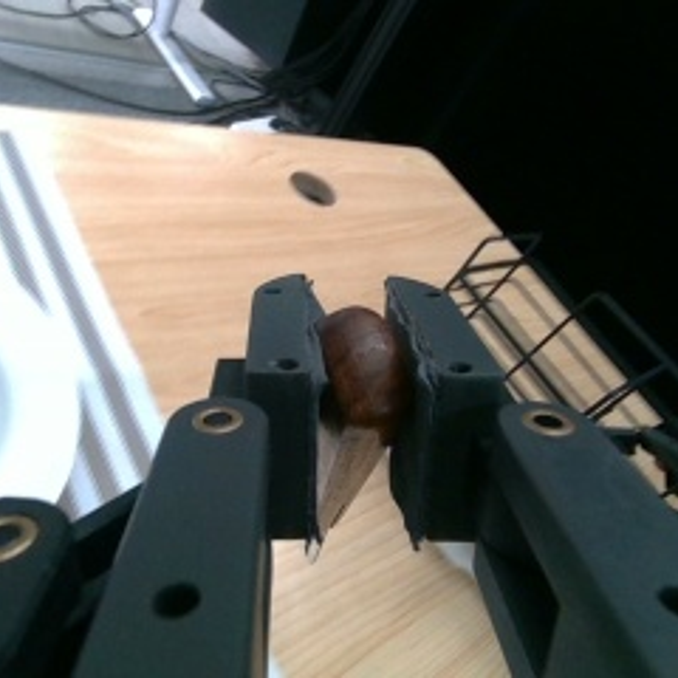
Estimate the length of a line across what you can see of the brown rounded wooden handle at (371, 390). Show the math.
True size ≈ 2.2 cm
Edge pixels: (354, 309), (382, 439)
Apparent size = √((382 − 354)² + (439 − 309)²) = 133 px
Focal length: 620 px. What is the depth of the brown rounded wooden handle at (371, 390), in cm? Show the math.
Distance = focal length × true size / apparent size = 620 × 2.2 / 133 = 10.3 cm
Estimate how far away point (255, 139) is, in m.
0.60
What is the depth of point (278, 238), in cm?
51.0
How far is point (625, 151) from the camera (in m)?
1.32
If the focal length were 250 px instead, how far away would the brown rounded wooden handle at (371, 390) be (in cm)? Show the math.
Distance = focal length × true size / apparent size = 250 × 2.2 / 133 = 4.1 cm
